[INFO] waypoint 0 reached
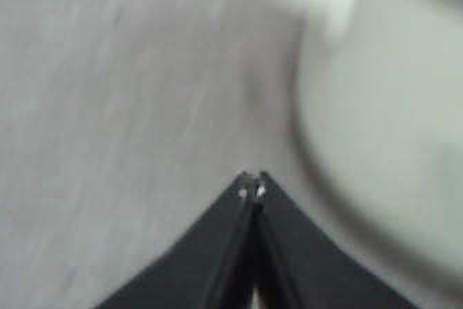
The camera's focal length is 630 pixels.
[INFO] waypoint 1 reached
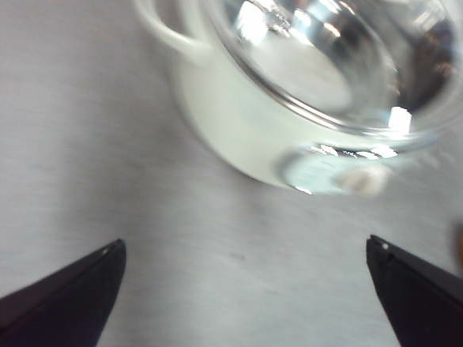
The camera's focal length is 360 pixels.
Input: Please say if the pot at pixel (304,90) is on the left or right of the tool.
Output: Right, no doubt.
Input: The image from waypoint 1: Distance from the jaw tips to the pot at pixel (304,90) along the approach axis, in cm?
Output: 28.0 cm from the fingertips.
